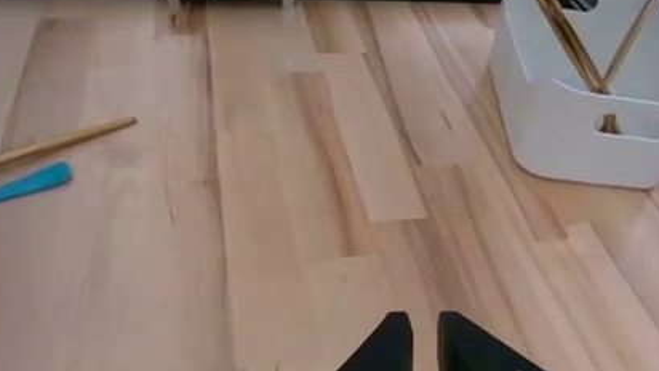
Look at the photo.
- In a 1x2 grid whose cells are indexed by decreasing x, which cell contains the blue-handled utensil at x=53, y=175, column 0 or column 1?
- Column 1.
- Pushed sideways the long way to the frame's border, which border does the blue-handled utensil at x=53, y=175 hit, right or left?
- Right.
